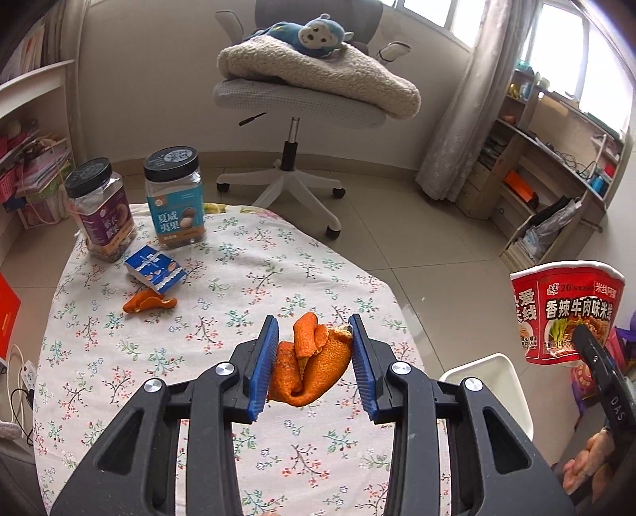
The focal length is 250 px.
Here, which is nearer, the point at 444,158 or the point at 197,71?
the point at 197,71

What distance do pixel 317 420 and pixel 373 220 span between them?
0.947 metres

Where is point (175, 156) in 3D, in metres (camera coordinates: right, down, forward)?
(-0.217, -0.167, 0.315)

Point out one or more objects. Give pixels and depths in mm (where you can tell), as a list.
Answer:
- blue plush monkey [313,33]
- small blue carton [154,268]: 317 mm
- office chair [298,107]: 511 mm

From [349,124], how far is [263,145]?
72.6 cm

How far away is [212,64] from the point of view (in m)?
0.759

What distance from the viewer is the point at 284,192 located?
1048 millimetres

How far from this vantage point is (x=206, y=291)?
1.141 feet

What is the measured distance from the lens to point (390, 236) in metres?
1.014

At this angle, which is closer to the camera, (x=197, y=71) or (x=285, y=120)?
(x=197, y=71)

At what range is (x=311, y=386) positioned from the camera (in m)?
0.096

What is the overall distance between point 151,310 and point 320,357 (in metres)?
0.314

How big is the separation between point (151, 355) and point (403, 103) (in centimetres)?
75.3

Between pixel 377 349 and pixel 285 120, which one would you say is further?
pixel 285 120

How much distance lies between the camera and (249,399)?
6.6 centimetres

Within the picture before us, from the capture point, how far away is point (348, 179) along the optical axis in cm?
130.8

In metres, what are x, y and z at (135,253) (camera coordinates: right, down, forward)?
(-0.301, -0.015, 0.336)

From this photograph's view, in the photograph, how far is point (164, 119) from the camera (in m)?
0.876
